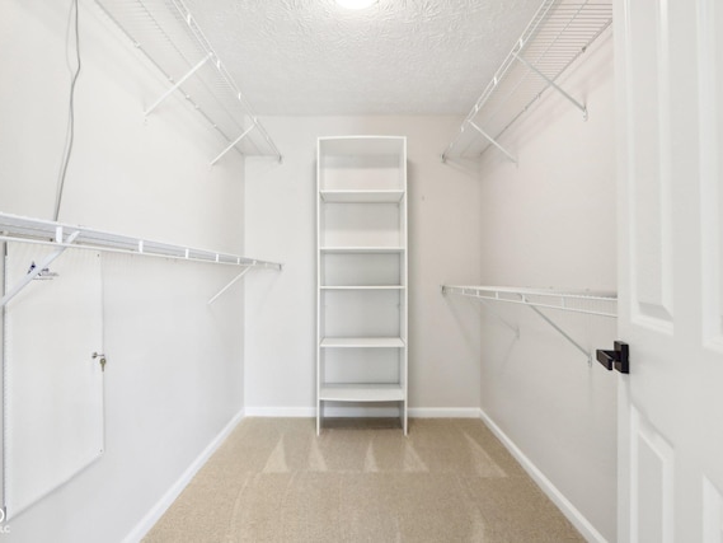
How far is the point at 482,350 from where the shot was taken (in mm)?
2765

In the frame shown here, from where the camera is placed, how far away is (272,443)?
2.35 metres

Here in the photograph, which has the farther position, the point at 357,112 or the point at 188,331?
the point at 357,112

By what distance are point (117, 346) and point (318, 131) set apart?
2.10 meters

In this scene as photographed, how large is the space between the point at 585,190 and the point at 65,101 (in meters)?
1.93

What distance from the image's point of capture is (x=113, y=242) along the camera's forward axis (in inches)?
39.1

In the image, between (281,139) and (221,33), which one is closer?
(221,33)

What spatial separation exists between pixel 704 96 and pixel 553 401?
1.56 meters

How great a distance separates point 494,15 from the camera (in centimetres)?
168

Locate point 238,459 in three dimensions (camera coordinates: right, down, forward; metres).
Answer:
(-0.75, 1.15, 2.13)

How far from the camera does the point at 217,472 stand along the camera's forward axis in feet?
6.55

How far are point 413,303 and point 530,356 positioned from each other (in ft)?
3.33

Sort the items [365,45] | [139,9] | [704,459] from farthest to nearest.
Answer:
[365,45]
[139,9]
[704,459]

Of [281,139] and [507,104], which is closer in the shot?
[507,104]

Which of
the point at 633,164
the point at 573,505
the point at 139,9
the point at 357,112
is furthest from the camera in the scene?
the point at 357,112

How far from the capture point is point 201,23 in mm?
1741

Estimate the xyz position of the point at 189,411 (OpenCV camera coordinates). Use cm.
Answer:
(-93, 76, 190)

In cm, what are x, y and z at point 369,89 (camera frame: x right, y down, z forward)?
(5, -122, 237)

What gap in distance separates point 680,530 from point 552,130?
1662 millimetres

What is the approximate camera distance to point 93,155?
47.6 inches

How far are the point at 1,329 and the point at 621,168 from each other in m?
1.56

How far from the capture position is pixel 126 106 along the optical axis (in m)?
1.38

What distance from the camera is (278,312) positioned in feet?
9.20
